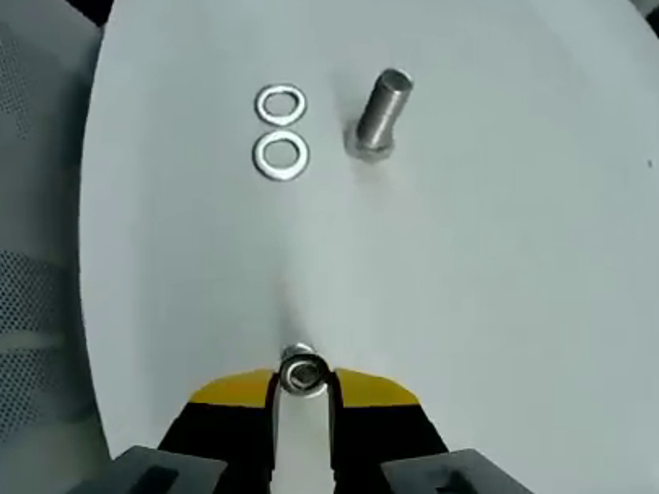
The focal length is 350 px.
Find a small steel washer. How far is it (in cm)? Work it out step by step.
Pixel: (277, 173)
Endpoints: (262, 173), (298, 137)
Span in the image = sqrt((298 - 262)^2 + (173 - 137)^2) = 51 px
Actual span: about 3.4 cm
Depth = focal length * actual span / span in the image = 350 * 3.4 / 51 = 23.3 cm
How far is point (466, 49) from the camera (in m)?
0.264
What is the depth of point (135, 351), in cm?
17.6
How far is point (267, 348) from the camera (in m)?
0.181
